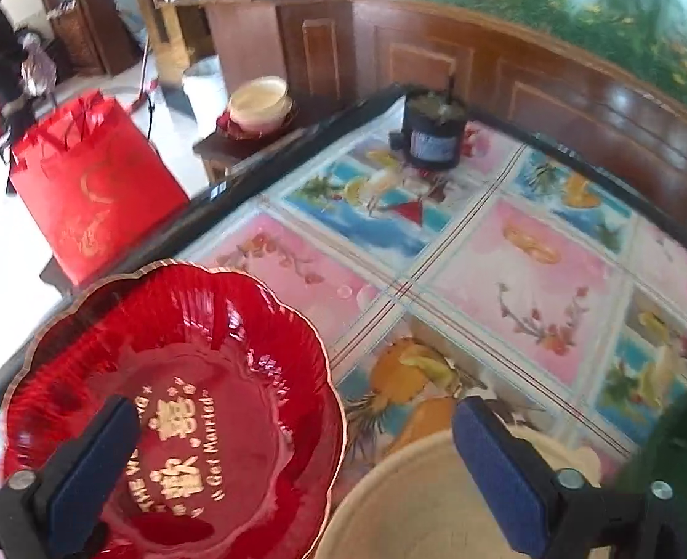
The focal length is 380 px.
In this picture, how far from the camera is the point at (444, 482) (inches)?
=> 6.4
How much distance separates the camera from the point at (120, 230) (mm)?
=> 501
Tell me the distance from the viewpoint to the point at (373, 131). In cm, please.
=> 37.1
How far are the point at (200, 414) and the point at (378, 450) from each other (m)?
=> 0.104
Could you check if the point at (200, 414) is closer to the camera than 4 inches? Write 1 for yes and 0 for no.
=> 0
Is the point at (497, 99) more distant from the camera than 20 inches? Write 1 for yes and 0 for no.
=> 1
